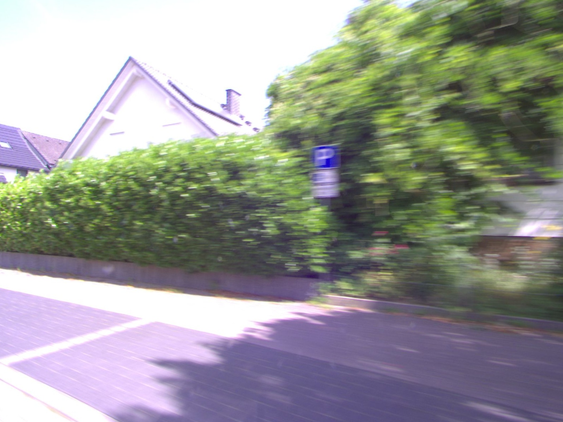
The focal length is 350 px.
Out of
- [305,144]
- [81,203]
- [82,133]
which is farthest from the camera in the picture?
[82,133]

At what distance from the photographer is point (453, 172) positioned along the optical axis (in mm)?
6209

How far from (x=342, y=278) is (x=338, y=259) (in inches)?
13.3

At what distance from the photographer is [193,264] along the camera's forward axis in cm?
739

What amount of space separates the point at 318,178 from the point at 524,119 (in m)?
4.04

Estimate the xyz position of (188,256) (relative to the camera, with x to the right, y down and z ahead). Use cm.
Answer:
(-195, 92, 729)

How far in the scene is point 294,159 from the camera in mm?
6590

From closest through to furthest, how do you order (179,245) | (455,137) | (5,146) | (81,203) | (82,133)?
(455,137)
(179,245)
(81,203)
(82,133)
(5,146)

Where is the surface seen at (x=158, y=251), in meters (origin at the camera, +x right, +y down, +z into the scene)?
(-2.75, 0.87, 7.77)

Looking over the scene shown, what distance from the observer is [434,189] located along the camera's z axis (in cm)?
601

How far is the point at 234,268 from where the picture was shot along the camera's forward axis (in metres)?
6.79

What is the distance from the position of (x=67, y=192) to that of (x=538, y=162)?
35.4ft

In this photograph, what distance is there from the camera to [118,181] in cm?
795

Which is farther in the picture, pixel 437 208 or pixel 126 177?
pixel 126 177

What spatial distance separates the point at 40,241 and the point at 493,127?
38.6 ft

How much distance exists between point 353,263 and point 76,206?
6994 mm

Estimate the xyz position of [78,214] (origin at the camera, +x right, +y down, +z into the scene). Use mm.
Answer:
(-5042, 78, 8668)

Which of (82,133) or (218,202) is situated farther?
(82,133)

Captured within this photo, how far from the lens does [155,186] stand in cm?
735

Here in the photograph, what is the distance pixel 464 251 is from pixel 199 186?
5131mm

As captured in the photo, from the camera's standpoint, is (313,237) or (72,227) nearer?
(313,237)

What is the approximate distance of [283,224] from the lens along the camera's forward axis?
6.21m

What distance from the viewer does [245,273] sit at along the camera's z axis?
6829 millimetres
